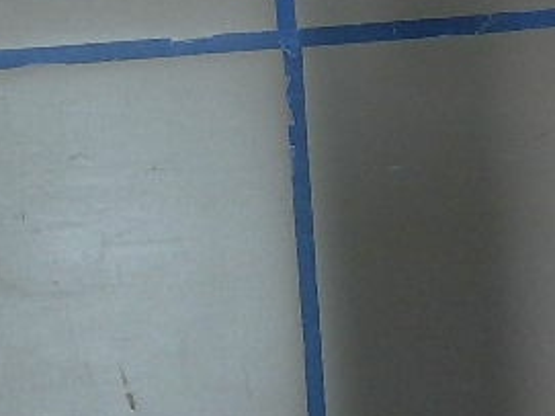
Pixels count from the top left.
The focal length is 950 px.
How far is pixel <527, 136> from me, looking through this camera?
0.510 metres

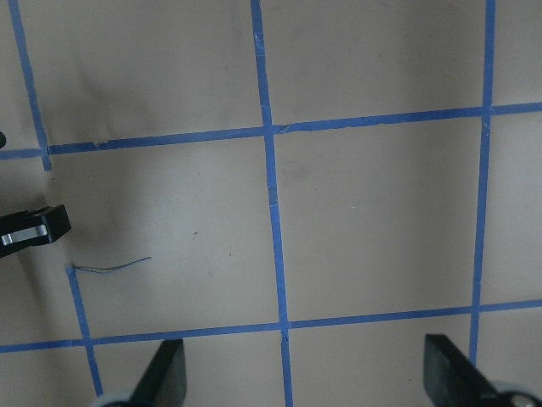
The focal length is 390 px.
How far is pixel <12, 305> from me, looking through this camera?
0.477 metres

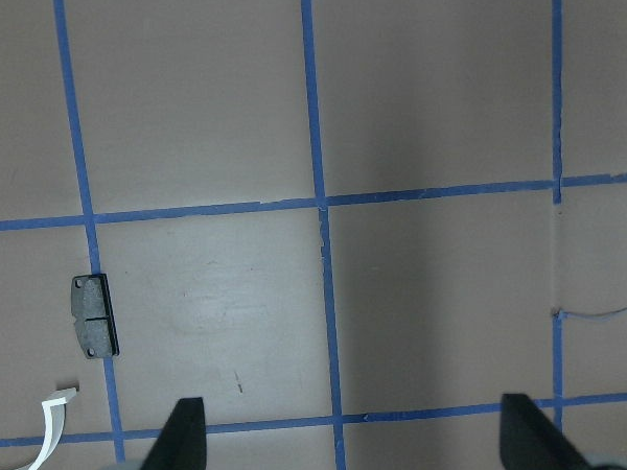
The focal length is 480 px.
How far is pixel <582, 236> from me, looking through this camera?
0.504 metres

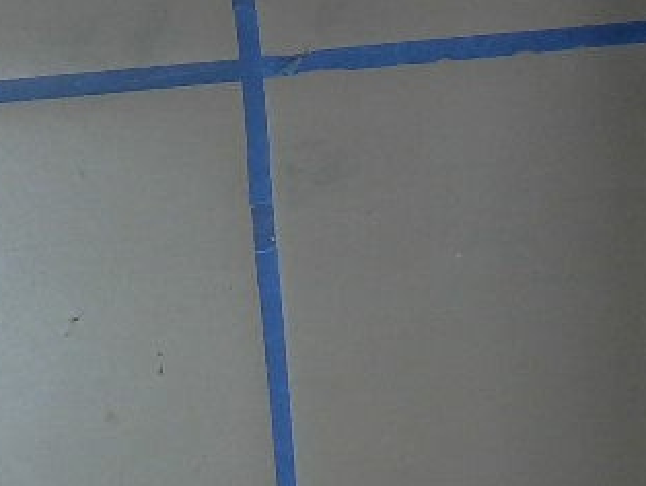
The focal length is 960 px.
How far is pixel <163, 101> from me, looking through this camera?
0.430 metres

